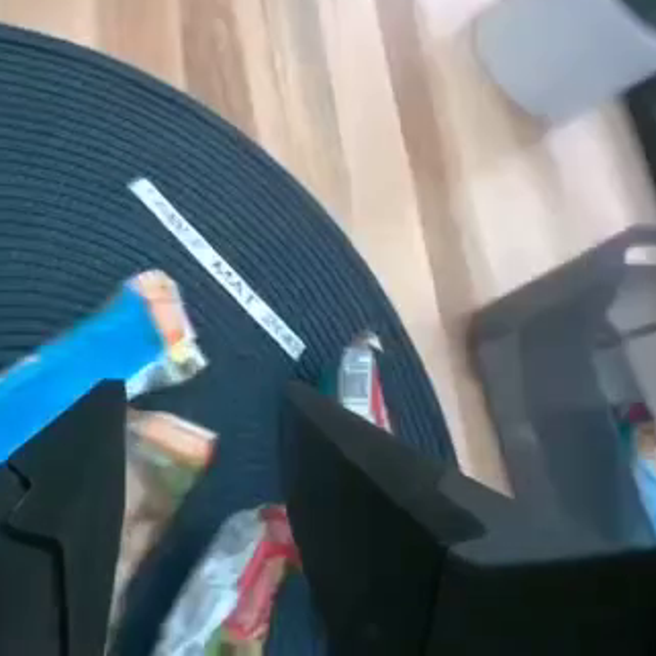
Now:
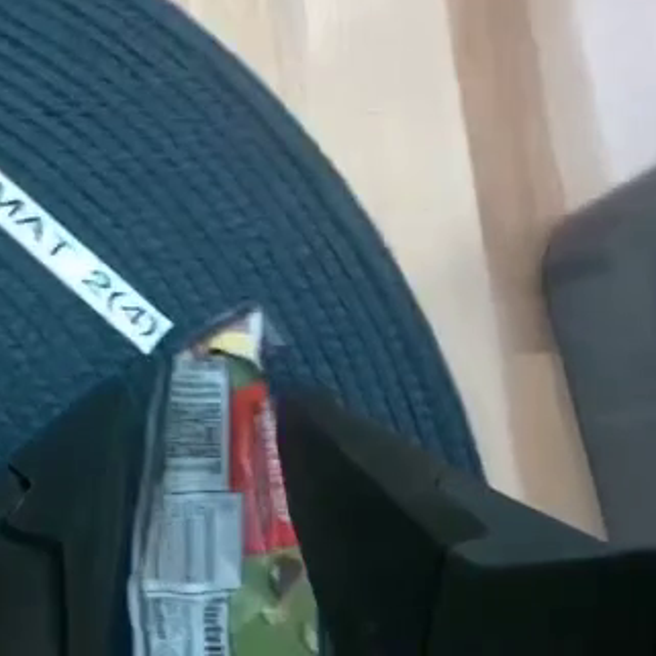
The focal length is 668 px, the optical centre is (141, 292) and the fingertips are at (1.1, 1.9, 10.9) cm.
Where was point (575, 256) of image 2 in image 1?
[487, 328]
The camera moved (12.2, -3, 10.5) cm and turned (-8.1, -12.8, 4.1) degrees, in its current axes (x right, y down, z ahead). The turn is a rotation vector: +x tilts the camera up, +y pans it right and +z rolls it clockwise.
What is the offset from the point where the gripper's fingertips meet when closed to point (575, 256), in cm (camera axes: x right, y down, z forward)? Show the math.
Match in image 1: (487, 328)
Lens distortion: small
Without the rotation = (487, 328) rotated by (8.1, 12.8, -4.1) degrees = (706, 196)
Shift in x = 706 - 575 = 131 px
Pixels from centre = 706 - 141 = 565 px
Depth = (focal length * move right - pixels from centre * move ahead) / shift = (668 * 12.2 - 565 * 10.5) / 131 = (8149.6 - 5932.5) / 131 = 2217.1 / 131 = 16.9 cm
Right of the camera = (x - centre x) * depth / focal length = (575 - 141) * 16.9 / 668 = 11.0 cm
Down from the camera = (y - centre y) * depth / focal length = (256 - 292) * 16.9 / 668 = -0.9 cm
Offset = (right, down, depth) - fingertips = (11.0, -0.9, 16.9) - (1.1, 1.9, 10.9) = (9.9, -2.8, 6.0) cm
Between the fingers? no
